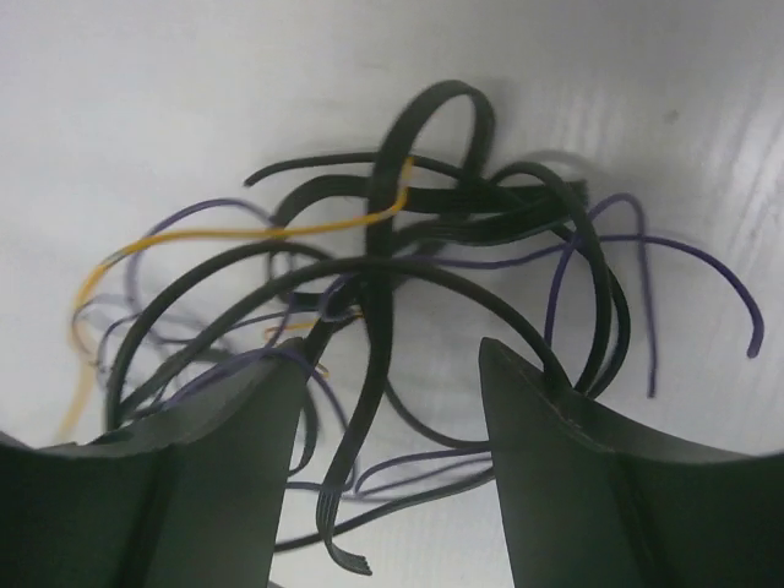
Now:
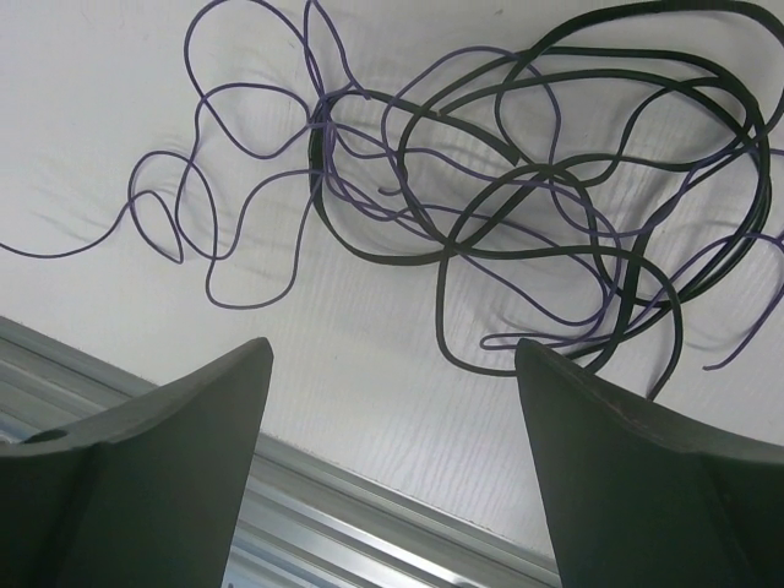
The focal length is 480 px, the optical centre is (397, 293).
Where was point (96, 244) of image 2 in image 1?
hidden
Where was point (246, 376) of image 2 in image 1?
on the gripper
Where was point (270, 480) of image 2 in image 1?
out of view
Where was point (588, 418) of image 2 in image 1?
on the gripper
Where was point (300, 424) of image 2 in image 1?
out of view
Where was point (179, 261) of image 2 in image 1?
hidden
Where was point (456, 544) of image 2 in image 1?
out of view
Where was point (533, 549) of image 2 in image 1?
out of view
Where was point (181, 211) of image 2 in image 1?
hidden
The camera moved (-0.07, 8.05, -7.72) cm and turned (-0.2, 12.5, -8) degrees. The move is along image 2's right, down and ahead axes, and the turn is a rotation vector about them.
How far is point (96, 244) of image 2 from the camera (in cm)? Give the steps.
Match in image 1: hidden, so can't triangulate
Depth by eye ≈ 29.3 cm
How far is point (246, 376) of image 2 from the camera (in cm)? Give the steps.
Match in image 1: it moves with the camera, so can't triangulate
Depth by eye ≈ 12.9 cm
